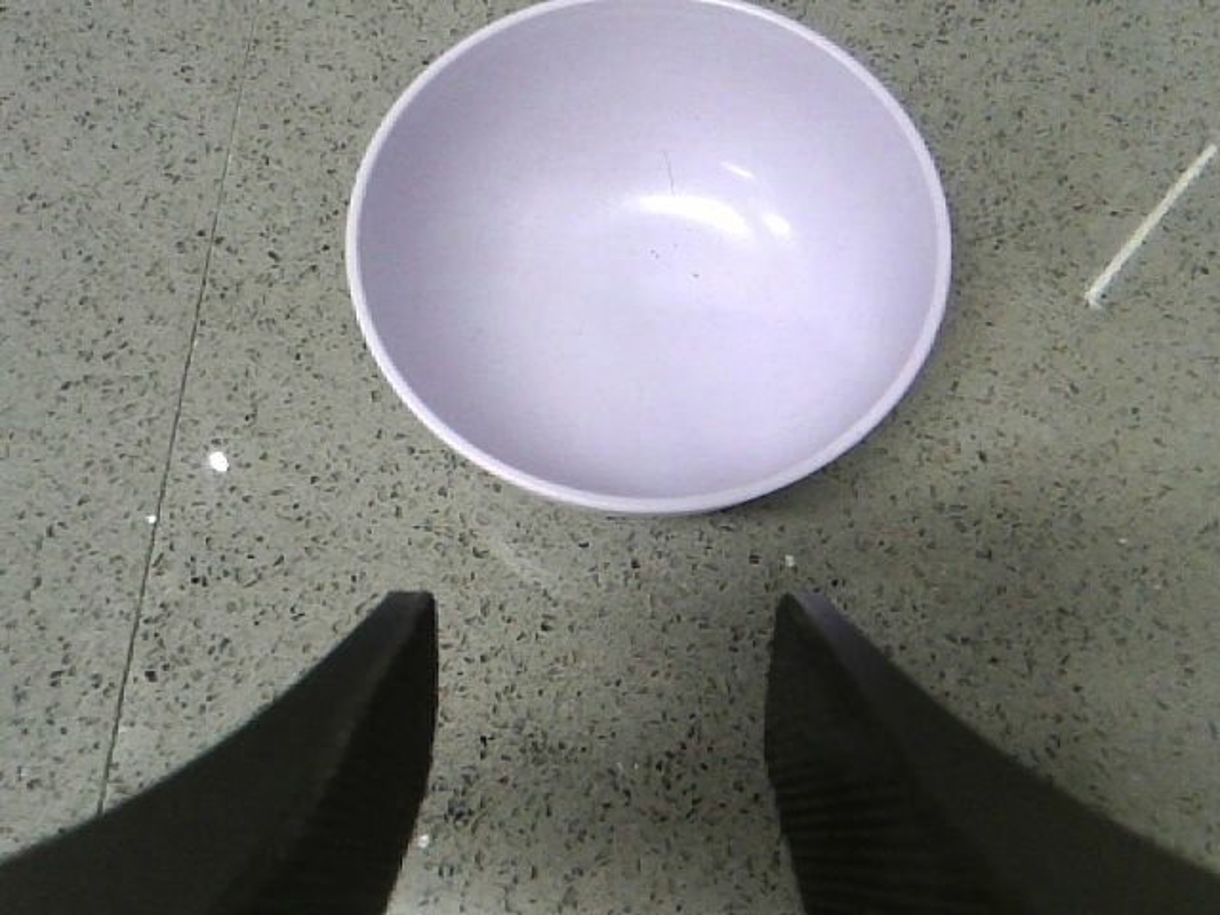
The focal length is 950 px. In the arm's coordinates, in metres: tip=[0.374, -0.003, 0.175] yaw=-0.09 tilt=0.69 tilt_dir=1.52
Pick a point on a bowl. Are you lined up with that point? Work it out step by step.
Bowl: at (649, 250)
Going straight down, the gripper lands at: (609, 701)
Error right in the image ≈ 0.009 m
Error up in the image ≈ 0.120 m
Image right, in the arm's axes = (cos(yaw), sin(yaw)) = (cos(-0.09), sin(-0.09)) = (0.996, -0.090)
Image up, in the arm's axes = (-sin(yaw), cos(yaw)) = (0.090, 0.996)
Move = error right × image right + error up × image up = 0.009 × (0.996, -0.090) + 0.120 × (0.090, 0.996) = (0.020, 0.119) m
New position = tip + move = (0.374, -0.003) + (0.020, 0.119) = (0.394, 0.116) m
Length of the move = √(0.020² + 0.119²) = 0.121 m
Lined up (within 0.02 m)? 0.121 ≥ 0.02, so no
